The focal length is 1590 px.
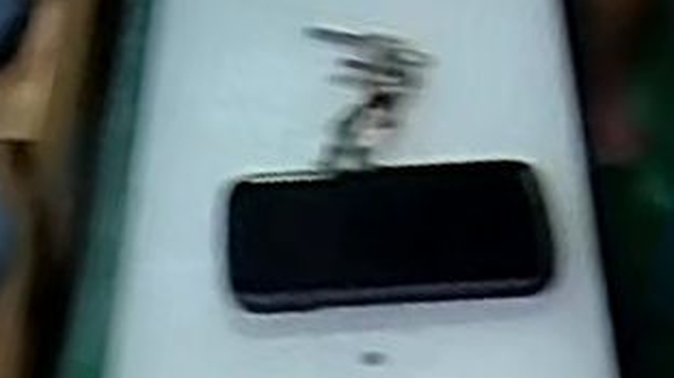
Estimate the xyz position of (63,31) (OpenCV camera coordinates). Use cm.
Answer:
(-15.0, -8.7, 86.7)

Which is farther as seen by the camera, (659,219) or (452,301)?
(659,219)

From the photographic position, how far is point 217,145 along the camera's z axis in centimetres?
84.7

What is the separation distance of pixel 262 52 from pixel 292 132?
0.072 metres

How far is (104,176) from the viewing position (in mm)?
918

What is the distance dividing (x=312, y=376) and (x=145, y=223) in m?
0.146

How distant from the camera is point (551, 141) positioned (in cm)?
85.9

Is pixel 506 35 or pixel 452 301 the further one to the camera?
pixel 506 35

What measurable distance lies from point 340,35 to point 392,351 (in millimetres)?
235

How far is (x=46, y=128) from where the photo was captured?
787 millimetres

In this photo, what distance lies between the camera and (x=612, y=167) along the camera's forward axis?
1.880 metres

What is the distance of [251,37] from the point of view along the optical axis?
92.5 centimetres

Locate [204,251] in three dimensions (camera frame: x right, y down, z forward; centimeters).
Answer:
(-6.7, 3.2, 80.1)

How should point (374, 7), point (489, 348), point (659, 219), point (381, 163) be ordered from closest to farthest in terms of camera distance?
point (489, 348), point (381, 163), point (374, 7), point (659, 219)

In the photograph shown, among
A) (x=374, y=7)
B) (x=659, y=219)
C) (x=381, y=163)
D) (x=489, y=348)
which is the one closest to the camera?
(x=489, y=348)

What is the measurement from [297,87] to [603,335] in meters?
0.227

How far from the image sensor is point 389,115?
89.3 centimetres

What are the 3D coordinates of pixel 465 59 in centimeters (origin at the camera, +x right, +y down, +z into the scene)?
(7.5, -7.6, 94.3)

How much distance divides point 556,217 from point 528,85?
12.4 centimetres

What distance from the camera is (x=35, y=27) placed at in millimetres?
865

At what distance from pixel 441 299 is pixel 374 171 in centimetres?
9.1

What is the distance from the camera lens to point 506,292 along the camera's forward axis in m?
0.799
